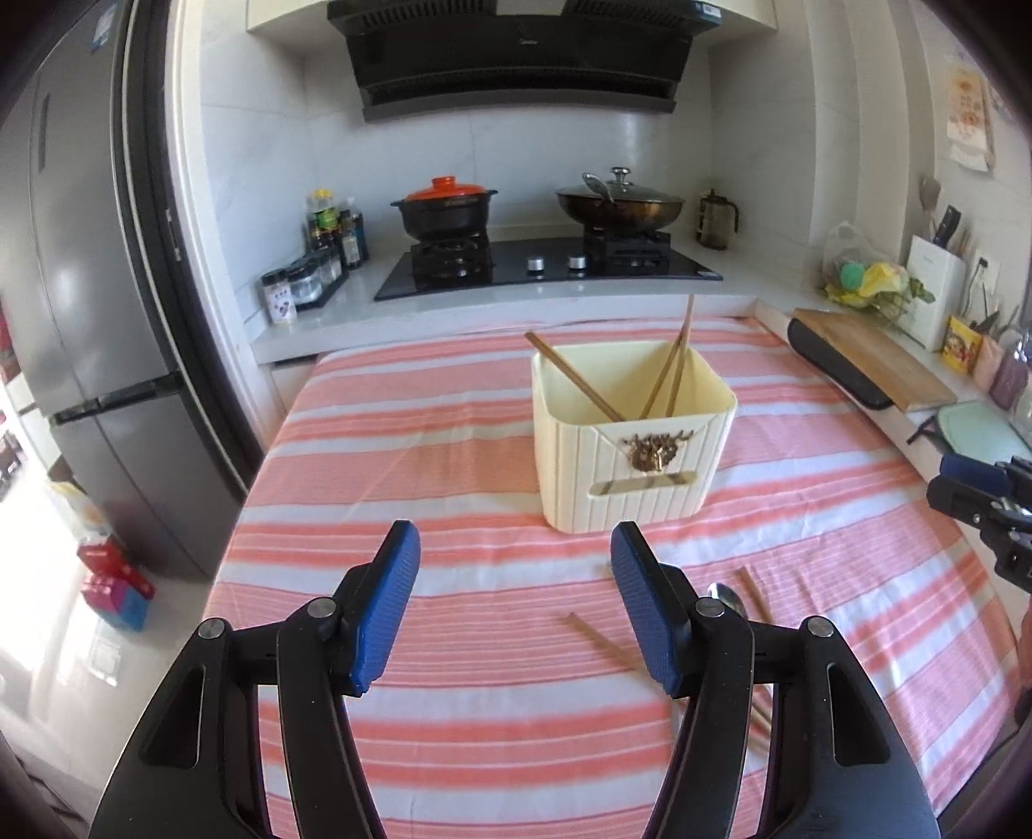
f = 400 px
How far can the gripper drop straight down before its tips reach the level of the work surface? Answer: 18.4 centimeters.
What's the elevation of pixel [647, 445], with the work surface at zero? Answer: 9.9 centimeters.
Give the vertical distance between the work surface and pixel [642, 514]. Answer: 1.7 centimeters.
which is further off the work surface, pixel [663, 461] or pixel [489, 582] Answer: Pixel [663, 461].
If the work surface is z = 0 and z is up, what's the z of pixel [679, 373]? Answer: 10.3 centimeters.
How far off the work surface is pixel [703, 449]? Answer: 8.7 centimeters.
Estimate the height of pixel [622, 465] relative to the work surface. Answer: 8.0 centimeters.
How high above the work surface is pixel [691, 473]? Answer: 6.1 centimeters.
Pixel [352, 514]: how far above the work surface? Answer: 0.0 centimeters.
